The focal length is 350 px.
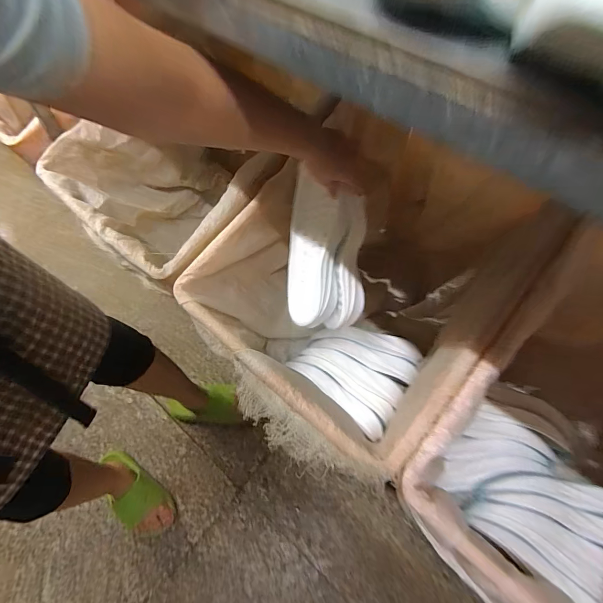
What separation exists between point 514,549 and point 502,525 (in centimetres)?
4.0

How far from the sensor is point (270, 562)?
2.724 ft

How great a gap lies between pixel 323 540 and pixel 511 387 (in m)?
0.578

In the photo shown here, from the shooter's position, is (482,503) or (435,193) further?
(435,193)

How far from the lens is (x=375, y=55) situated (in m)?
0.189

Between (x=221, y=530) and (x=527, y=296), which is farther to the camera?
(x=221, y=530)

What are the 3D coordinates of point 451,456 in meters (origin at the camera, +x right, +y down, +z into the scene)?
(0.319, 0.328, 0.747)

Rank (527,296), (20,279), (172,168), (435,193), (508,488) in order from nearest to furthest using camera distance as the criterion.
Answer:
1. (20,279)
2. (527,296)
3. (508,488)
4. (435,193)
5. (172,168)

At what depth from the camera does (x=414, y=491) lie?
1.503 ft

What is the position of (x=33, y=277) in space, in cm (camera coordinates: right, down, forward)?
(-38.6, -3.5, 50.8)

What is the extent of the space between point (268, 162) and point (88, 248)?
0.967 meters

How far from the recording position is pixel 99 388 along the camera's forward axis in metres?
1.016

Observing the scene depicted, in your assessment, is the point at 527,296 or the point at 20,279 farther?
the point at 527,296

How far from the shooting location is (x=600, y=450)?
30.06 inches

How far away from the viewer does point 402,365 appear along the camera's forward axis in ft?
2.619

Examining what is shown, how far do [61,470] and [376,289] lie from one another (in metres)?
0.762

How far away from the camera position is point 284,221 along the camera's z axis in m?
0.736

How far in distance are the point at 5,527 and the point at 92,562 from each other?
24.4 cm

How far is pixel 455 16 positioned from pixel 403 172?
0.724 metres

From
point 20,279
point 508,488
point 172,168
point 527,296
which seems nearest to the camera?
point 20,279

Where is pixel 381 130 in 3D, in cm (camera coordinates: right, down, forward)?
(17.6, -37.5, 77.4)

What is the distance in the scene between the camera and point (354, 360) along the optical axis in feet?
2.685

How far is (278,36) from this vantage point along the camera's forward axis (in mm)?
223
